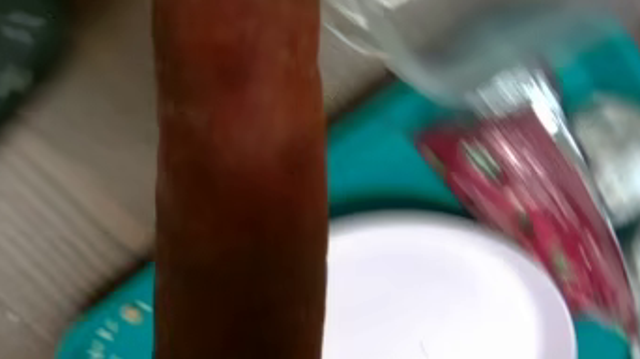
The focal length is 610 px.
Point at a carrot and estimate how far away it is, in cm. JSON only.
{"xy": [240, 247], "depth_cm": 7.8}
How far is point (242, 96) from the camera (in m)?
0.077
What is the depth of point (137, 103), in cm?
25.6
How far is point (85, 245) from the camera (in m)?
0.286
